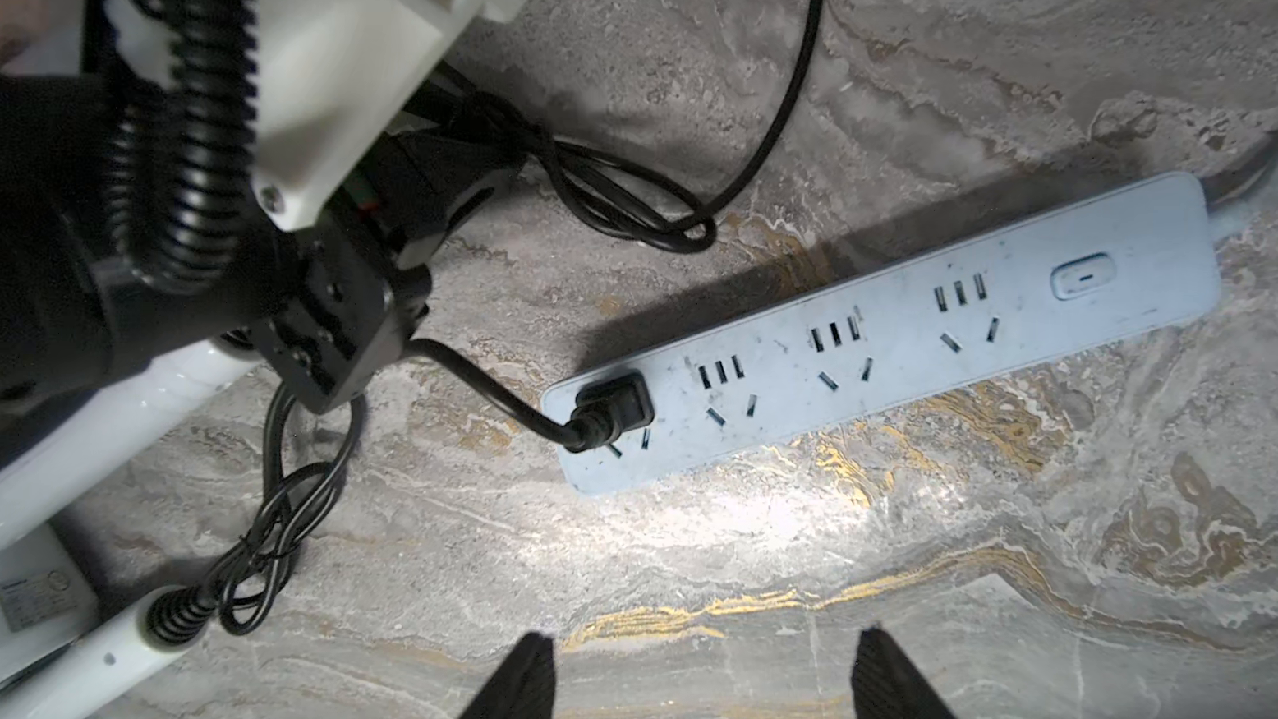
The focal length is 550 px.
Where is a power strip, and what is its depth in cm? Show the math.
Pixel: (1102, 269)
Edges: (655, 416), (1210, 236)
Apparent size = sqrt((1210 - 655)^2 + (416 - 236)^2) = 583 px
Real size: about 18.7 cm
Depth = focal length * real size / apparent size = 550 * 18.7 / 583 = 17.6 cm
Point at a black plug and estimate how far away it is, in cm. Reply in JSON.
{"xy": [614, 407], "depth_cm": 19.0}
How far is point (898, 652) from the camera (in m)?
0.09
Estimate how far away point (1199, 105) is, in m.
0.19
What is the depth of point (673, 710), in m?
0.26
